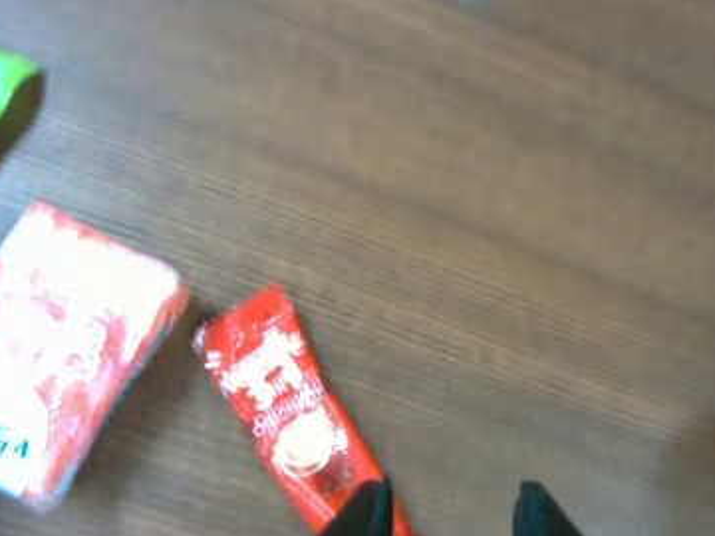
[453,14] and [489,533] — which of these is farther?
[453,14]

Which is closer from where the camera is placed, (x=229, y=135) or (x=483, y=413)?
(x=483, y=413)

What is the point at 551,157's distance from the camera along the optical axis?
10.74 inches

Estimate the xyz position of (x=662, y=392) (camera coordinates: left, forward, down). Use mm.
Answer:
(-124, 246, 51)

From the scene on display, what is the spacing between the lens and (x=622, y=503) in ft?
0.761

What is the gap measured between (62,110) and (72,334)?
0.318 ft

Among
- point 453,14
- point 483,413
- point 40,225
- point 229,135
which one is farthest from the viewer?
point 453,14

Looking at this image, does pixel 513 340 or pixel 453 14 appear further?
pixel 453 14

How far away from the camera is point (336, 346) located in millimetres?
239

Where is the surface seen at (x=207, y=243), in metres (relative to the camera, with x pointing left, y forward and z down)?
(0.053, 0.246, -0.009)

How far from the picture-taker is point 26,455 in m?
0.190

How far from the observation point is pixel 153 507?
0.218 meters

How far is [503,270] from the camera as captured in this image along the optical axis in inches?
10.02

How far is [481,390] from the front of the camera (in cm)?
23.9

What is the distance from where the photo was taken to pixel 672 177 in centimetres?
27.7

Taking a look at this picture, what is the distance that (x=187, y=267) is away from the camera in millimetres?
242

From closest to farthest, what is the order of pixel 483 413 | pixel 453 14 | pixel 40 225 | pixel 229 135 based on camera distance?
pixel 40 225 → pixel 483 413 → pixel 229 135 → pixel 453 14

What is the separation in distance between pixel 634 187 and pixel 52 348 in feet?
0.756

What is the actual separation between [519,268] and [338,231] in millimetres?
74

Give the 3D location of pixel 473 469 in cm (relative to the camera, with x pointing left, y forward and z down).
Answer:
(-4.3, 23.1, 7.4)

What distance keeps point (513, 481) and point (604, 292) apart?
8.6cm

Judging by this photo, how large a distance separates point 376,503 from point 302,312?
6.33 inches

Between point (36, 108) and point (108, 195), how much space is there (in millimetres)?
43
